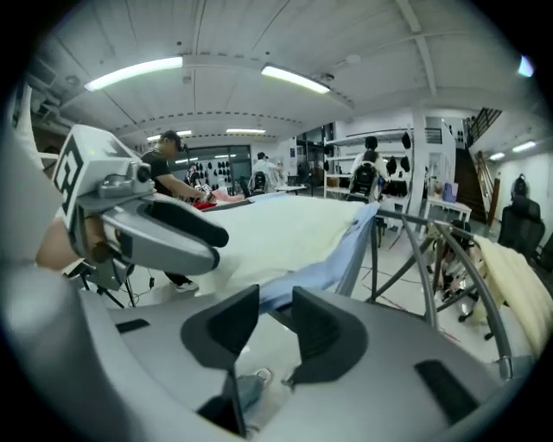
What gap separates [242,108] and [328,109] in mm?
2276

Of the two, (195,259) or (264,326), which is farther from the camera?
(264,326)

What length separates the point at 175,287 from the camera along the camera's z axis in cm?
132.7

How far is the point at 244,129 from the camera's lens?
3248 mm

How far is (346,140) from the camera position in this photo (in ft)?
8.050

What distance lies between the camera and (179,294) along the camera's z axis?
123.8cm

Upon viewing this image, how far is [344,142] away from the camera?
107.06 inches

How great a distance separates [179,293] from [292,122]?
16.792 feet

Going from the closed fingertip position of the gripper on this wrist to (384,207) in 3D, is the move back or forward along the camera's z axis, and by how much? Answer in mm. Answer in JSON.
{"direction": "forward", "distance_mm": 1358}

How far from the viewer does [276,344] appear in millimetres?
788

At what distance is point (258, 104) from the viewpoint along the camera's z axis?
2.488 m

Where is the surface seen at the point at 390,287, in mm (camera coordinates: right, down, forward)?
(1126, 663, 1002)

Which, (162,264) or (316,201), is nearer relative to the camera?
(162,264)

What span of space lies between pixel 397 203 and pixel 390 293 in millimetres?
1734

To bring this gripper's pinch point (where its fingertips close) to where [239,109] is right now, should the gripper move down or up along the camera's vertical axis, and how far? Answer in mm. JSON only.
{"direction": "up", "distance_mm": 2942}

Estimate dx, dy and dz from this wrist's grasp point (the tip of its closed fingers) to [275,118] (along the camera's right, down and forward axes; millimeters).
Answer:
(-138, -3223, 3240)

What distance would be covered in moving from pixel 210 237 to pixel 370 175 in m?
1.696

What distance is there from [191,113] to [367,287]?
4689 millimetres

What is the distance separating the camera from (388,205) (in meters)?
1.535

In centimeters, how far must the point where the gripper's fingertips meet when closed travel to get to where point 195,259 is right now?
6.5

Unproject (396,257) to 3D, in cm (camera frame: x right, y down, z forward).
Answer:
(159.0, 47.9, 140.5)

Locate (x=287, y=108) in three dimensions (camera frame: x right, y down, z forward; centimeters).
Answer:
(19.3, -303.3, 279.4)

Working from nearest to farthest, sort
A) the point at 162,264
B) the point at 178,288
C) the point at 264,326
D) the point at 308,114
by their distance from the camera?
1. the point at 162,264
2. the point at 264,326
3. the point at 178,288
4. the point at 308,114

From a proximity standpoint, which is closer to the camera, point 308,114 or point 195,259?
point 195,259

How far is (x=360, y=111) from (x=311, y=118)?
61.51 inches

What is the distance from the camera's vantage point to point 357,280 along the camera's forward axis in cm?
120.4

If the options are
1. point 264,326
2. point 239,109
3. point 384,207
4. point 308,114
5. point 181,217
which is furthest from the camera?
point 308,114
